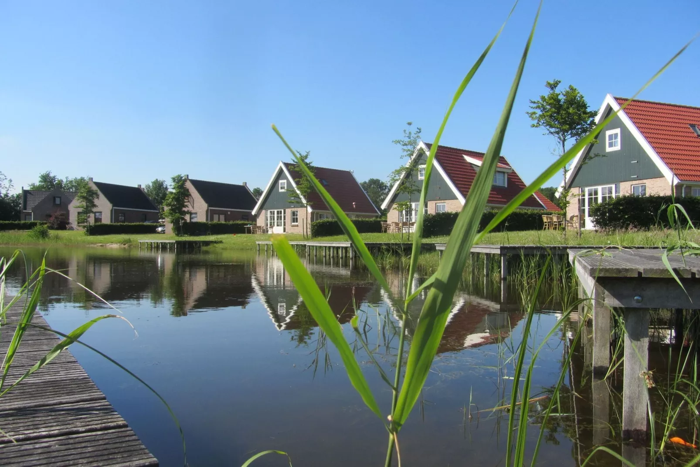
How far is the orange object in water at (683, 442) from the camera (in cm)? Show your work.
Endpoints: (669, 440), (697, 446)
Real size: about 16.7 cm
Apparent size = sqrt((697 - 669)^2 + (446 - 440)^2) = 29 px
Focal length: about 510 px
Depth = focal length * real size / apparent size = 510 * 16.7 / 29 = 293.7 cm
